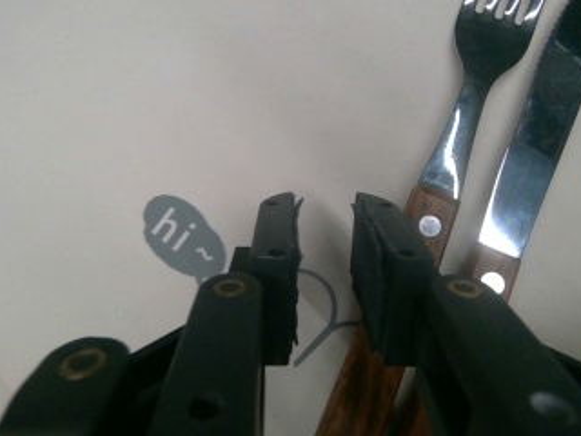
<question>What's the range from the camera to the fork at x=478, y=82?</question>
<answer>120 millimeters.</answer>
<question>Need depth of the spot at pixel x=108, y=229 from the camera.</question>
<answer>125 millimeters.</answer>
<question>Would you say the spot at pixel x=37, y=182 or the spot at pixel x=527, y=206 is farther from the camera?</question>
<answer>The spot at pixel x=37, y=182.</answer>
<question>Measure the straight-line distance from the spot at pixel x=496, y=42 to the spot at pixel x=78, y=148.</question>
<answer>139 millimeters.</answer>
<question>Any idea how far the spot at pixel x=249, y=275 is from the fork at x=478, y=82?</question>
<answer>95 millimeters.</answer>
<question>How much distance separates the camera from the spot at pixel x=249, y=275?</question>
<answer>76 millimeters.</answer>
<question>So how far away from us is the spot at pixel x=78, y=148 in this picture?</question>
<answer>131 millimeters.</answer>
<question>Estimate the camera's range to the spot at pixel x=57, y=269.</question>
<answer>124 millimeters.</answer>
